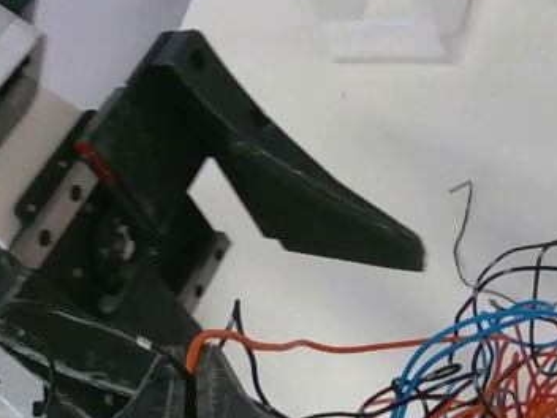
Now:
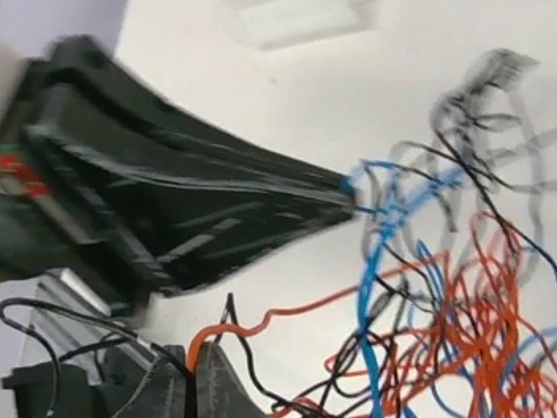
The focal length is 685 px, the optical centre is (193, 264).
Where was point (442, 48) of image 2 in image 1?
[527, 98]
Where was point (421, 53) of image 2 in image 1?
[505, 99]
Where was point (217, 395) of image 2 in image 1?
on the gripper
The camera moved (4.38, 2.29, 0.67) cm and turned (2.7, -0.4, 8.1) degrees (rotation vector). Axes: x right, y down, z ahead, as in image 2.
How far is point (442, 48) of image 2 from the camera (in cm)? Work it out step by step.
Match in image 1: (527, 98)
Lens distortion: small
Corrected for the turn = (527, 98) rotated by (-2.7, 0.4, -8.1) degrees = (505, 86)
Shift in x = 505 - 442 = 63 px
Pixels from centre = 505 - 193 = 312 px
Depth = (focal length × move right - pixels from centre × move ahead) / shift = (685 × 4.38 - 312 × 0.67) / 63 = (3000.3 - 209.04) / 63 = 2791.26 / 63 = 44.3 cm
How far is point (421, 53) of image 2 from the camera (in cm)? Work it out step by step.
Match in image 1: (505, 99)
Lens distortion: small
Corrected for the turn = (505, 99) rotated by (-2.7, 0.4, -8.1) degrees = (483, 90)
Shift in x = 483 - 421 = 62 px
Pixels from centre = 483 - 193 = 290 px
Depth = (focal length × move right - pixels from centre × move ahead) / shift = (685 × 4.38 - 290 × 0.67) / 62 = (3000.3 - 194.3) / 62 = 2806 / 62 = 45.3 cm
